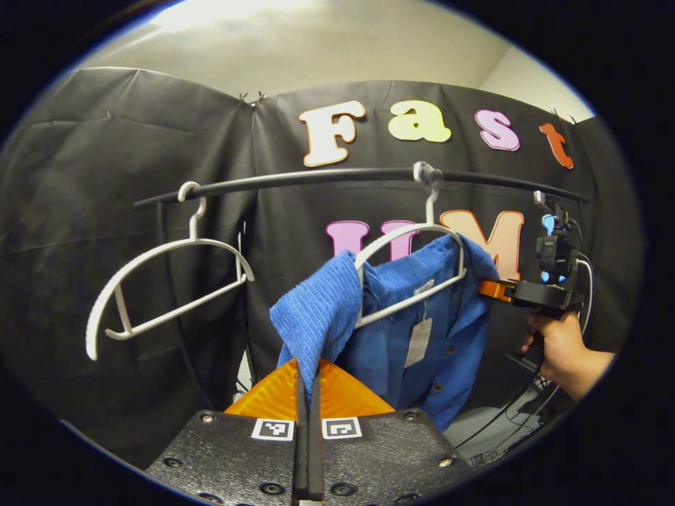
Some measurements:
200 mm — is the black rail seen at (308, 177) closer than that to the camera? No.
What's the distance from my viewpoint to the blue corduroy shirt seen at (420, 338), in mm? Approximately 315 mm.
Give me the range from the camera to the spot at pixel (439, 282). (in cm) Approximately 31.8 cm.
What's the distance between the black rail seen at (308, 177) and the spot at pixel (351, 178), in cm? Approximately 5.5 cm.
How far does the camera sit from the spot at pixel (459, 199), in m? Approximately 0.650 m.
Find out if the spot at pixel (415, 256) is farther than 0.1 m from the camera Yes.
